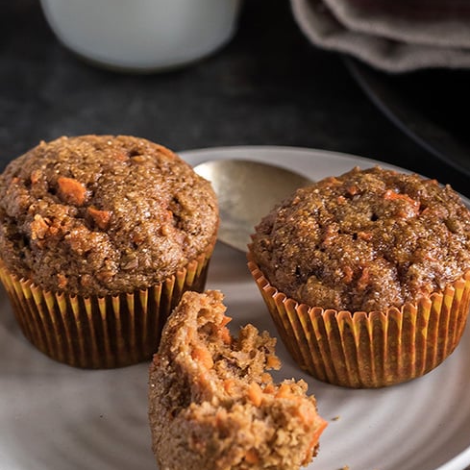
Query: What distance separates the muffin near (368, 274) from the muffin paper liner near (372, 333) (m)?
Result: I get 0.017 m.
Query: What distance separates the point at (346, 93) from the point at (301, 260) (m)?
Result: I get 0.176 m.
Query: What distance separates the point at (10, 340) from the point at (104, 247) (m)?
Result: I get 0.052 m.
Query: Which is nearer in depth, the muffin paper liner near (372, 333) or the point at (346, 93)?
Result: The nearer one is the muffin paper liner near (372, 333).
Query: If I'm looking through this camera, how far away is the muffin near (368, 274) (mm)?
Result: 529 mm from the camera.
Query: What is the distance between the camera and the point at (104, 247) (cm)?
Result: About 53.5 cm.
